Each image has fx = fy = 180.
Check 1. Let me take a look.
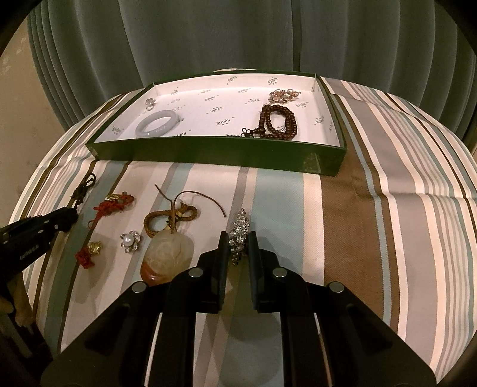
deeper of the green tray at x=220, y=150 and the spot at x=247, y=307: The green tray at x=220, y=150.
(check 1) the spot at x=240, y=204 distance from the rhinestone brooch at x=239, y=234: 3.1 cm.
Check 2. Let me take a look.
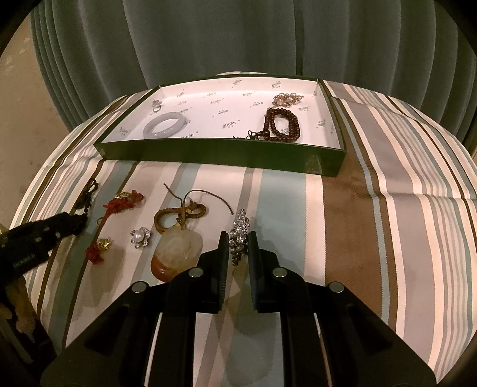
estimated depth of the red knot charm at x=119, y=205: 16.6 cm.
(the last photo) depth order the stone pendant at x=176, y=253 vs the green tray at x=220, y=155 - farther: The green tray.
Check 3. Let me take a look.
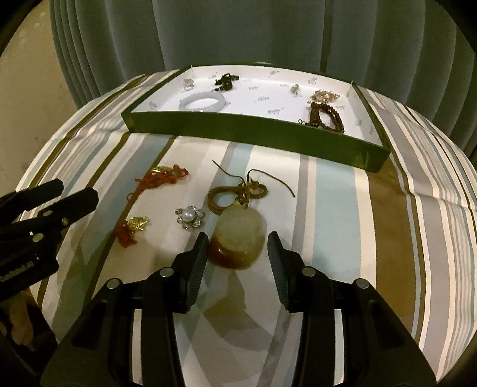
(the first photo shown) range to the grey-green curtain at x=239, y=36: 46.3 cm.
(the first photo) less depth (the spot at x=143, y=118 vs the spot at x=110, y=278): The spot at x=110, y=278.
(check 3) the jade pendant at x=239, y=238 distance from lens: 12.1 cm.
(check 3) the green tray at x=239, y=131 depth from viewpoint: 17.8 cm.
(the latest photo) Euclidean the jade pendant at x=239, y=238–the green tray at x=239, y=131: 10.8 cm.
